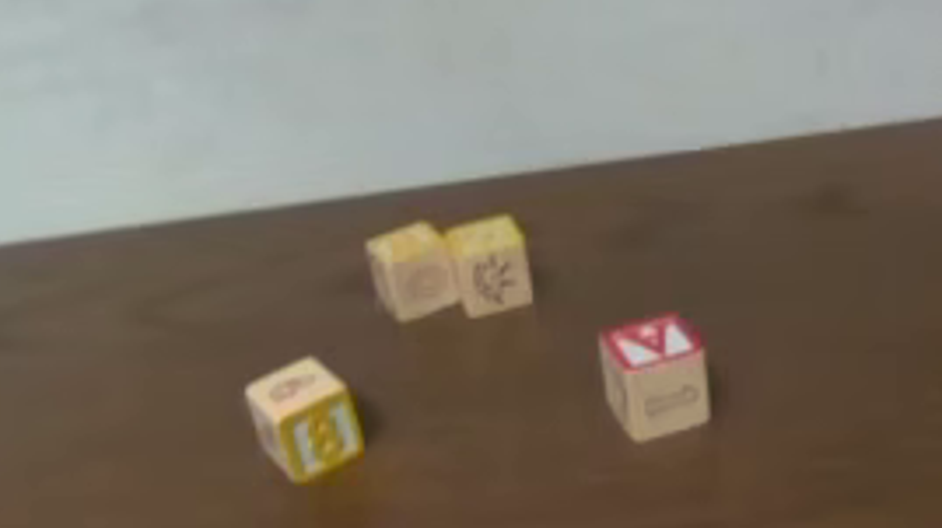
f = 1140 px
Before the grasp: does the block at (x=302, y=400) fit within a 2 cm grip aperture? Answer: No
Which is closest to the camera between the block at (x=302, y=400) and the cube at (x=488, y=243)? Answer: block
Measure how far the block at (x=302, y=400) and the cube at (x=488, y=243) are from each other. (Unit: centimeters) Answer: 11.4
